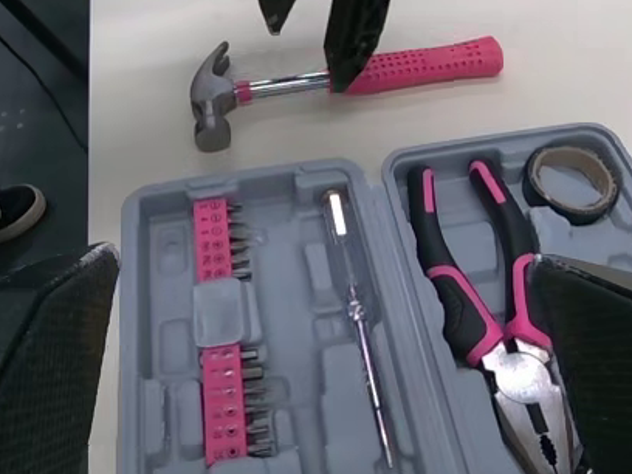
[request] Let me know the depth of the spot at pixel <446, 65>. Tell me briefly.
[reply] Maybe 34.9 cm.
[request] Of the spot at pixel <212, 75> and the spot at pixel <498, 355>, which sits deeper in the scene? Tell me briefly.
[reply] the spot at pixel <212, 75>
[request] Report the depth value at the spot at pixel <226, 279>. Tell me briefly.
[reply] Around 26.7 cm.
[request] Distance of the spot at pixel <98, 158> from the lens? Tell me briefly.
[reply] Depth: 33.2 cm.
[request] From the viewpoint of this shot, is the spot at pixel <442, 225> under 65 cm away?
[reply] yes
